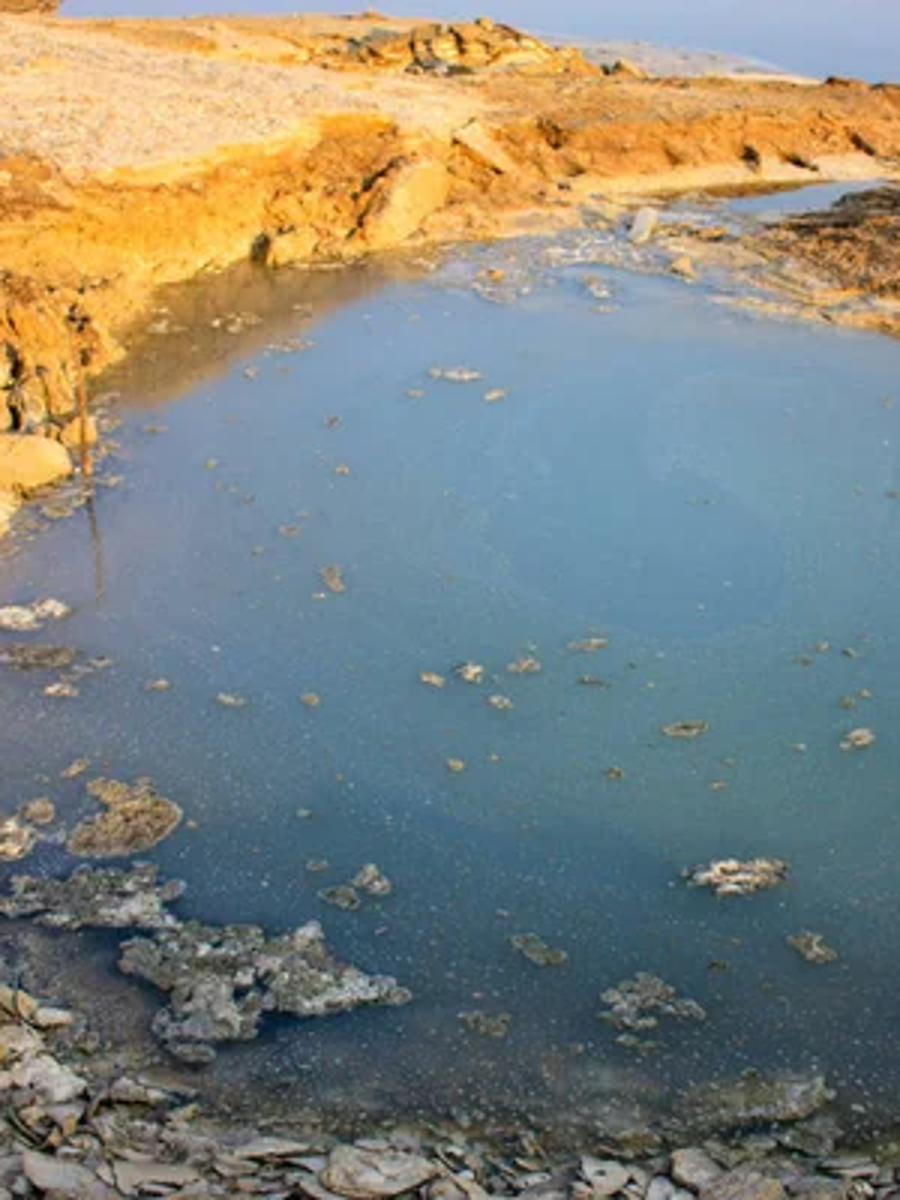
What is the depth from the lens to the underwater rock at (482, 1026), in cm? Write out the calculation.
Edge pixels: (461, 1019), (509, 1028)
Actual span across the line of sight ≈ 18.0 cm
Apparent span = √((509 − 461)² + (1028 − 1019)²) = 49 px
Focal length ≈ 1260 px
Depth = focal length × actual span / apparent span = 1260 × 18.0 / 49 = 462.9 cm
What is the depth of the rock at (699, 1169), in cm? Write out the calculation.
Edge pixels: (672, 1151), (710, 1185)
Actual span across the line of sight ≈ 16.2 cm
Apparent span = √((710 − 672)² + (1185 − 1151)²) = 51 px
Depth = focal length × actual span / apparent span = 1260 × 16.2 / 51 = 400.2 cm
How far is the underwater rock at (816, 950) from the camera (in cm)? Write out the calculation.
Edge pixels: (789, 948), (835, 948)
Actual span across the line of sight ≈ 18.0 cm
Apparent span = 835 − 789 = 46 px
Depth = focal length × actual span / apparent span = 1260 × 18.0 / 46 = 493.0 cm
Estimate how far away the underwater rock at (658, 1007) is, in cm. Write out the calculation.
Edge pixels: (603, 1019), (692, 998)
Actual span across the line of sight ≈ 33.9 cm
Apparent span = √((692 − 603)² + (1019 − 998)²) = 91 px
Depth = focal length × actual span / apparent span = 1260 × 33.9 / 91 = 469.4 cm
